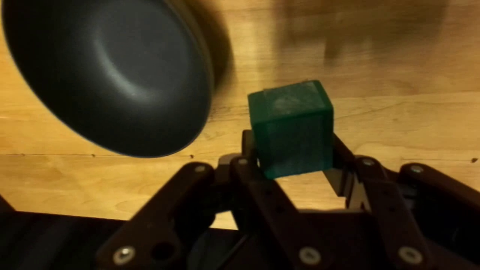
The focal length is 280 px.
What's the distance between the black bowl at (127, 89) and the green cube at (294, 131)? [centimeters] Roughly 21.6 cm.
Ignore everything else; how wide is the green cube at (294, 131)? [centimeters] Roughly 3.9 cm.
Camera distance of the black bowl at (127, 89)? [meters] Roughly 0.287 m.
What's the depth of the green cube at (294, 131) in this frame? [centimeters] Roughly 13.4 cm.
